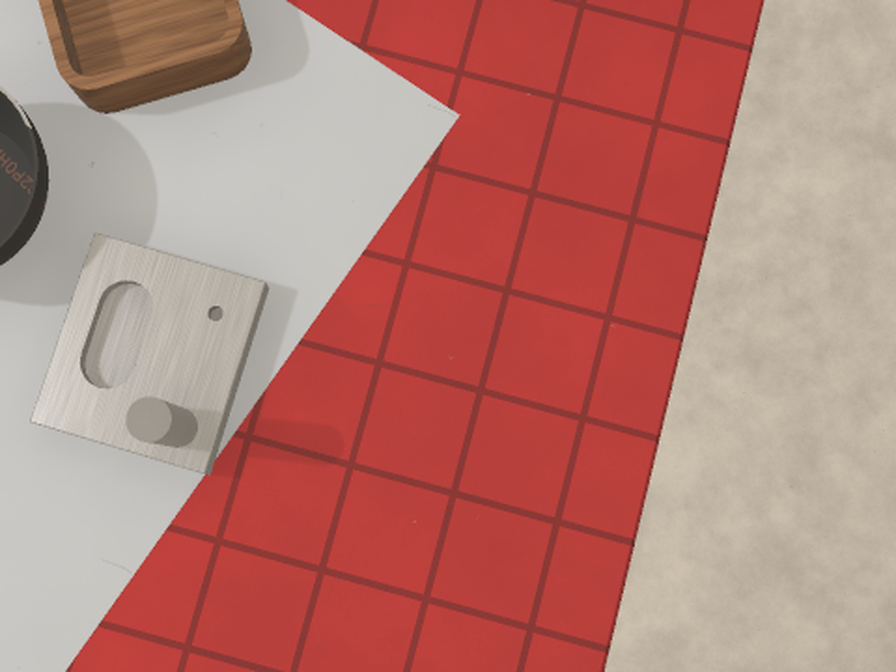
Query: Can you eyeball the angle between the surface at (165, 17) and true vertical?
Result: Roughly 90°.
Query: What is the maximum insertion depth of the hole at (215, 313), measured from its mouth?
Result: Roughly 0.6 centimeters.
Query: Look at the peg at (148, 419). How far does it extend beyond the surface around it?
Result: Roughly 4.9 centimeters.
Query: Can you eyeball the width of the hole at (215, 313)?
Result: Roughly 0.6 centimeters.
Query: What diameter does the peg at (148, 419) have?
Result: Roughly 1.6 centimeters.
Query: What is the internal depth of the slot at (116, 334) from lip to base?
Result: Roughly 0.7 centimeters.
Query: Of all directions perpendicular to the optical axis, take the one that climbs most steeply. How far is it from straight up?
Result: Roughly 82°.
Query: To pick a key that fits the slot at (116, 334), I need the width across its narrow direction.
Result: Roughly 2.2 centimeters.
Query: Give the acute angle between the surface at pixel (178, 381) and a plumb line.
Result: Roughly 90°.
